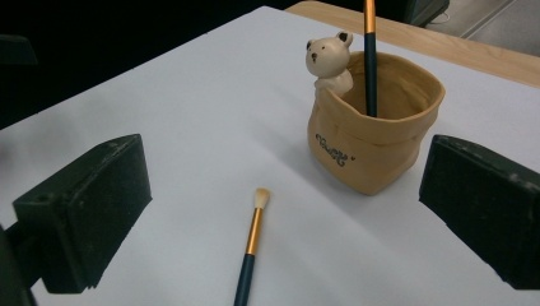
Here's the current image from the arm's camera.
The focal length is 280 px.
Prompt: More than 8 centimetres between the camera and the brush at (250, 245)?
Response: Yes.

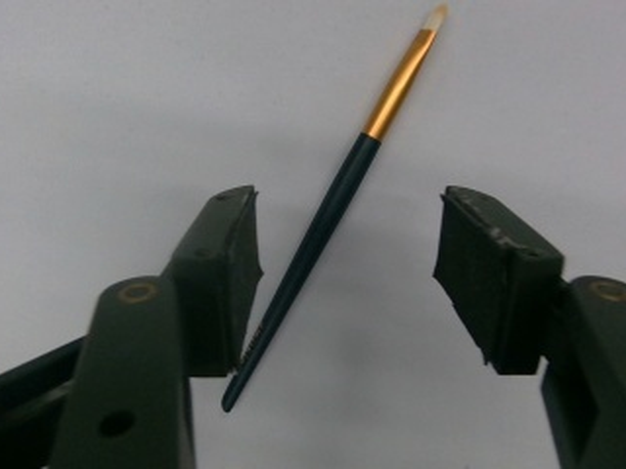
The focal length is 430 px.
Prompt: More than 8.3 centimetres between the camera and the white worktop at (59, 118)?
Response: Yes.

